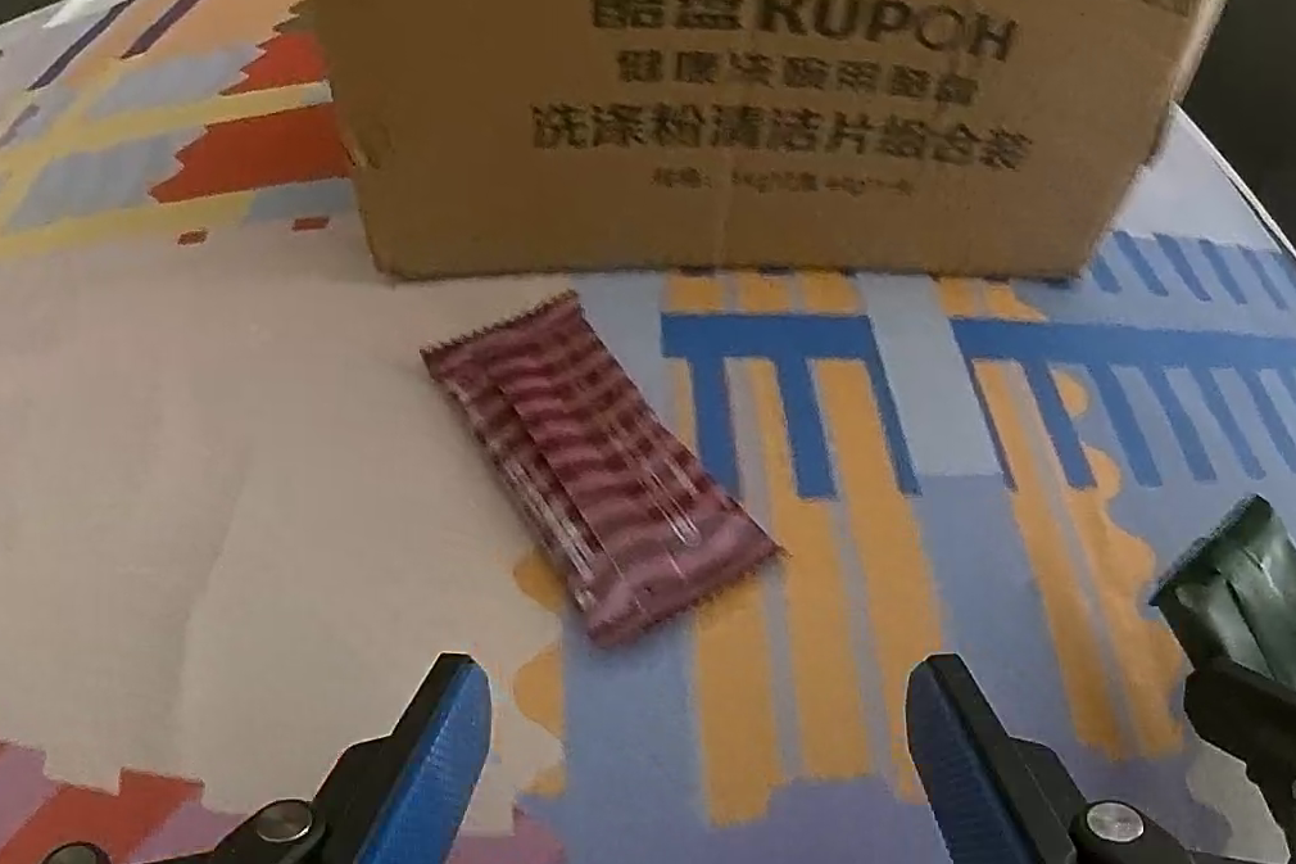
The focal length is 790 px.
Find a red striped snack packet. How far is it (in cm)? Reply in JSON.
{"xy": [617, 500], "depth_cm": 17.7}
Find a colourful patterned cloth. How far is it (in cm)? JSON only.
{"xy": [90, 505], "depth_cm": 17.4}
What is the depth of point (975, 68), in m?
0.173
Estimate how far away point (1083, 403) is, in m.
0.215
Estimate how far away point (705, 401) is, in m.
0.206
